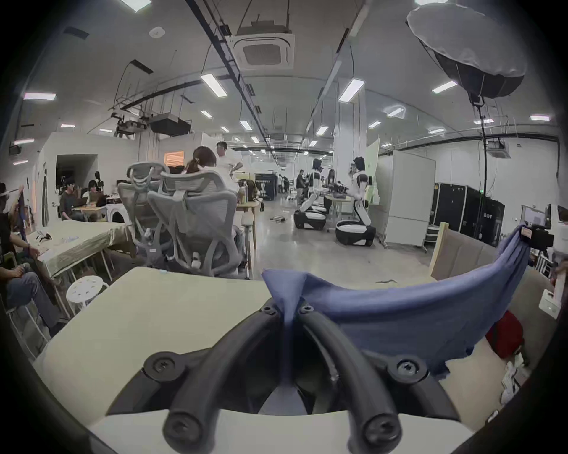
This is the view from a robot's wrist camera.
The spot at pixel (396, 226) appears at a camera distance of 104.8 inches.
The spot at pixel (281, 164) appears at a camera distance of 284.8 inches.
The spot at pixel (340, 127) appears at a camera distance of 195.8 inches.
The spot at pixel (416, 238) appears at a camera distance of 103.4 inches.
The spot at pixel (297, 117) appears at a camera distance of 270.5 inches.
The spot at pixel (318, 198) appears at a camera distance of 155.1 inches.
